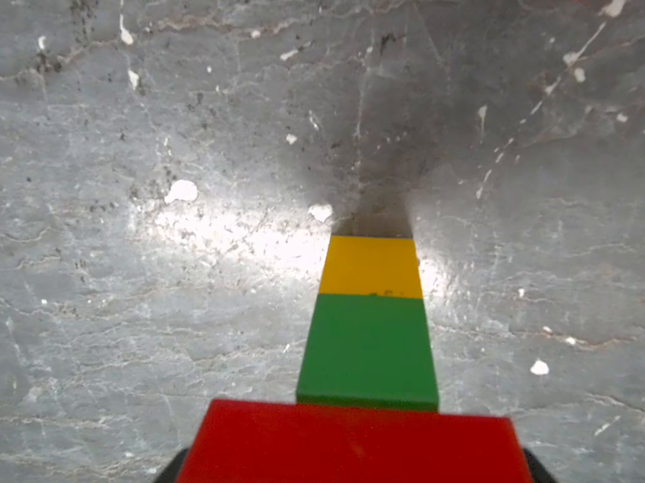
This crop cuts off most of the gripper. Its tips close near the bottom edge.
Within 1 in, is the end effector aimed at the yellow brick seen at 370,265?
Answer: Yes
